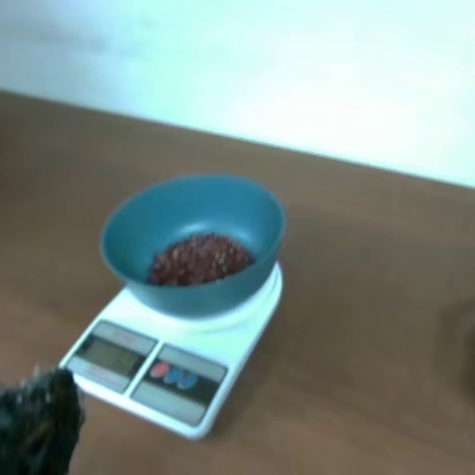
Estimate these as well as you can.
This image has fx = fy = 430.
end effector proximity winner the bowl at column 203, row 203 vs the white scale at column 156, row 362	The white scale.
